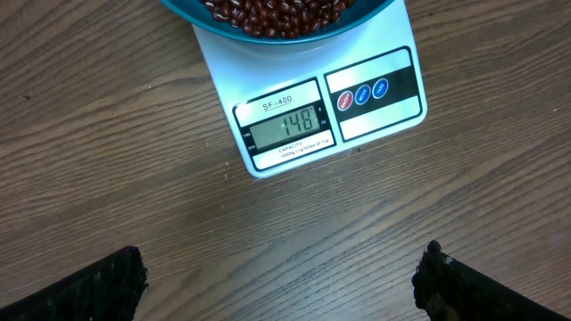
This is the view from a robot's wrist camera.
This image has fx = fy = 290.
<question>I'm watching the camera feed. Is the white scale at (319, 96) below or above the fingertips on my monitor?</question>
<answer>above</answer>
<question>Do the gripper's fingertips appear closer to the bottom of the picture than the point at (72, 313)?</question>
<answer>no</answer>
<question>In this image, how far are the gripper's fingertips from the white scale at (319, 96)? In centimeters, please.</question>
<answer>15.4 centimeters</answer>
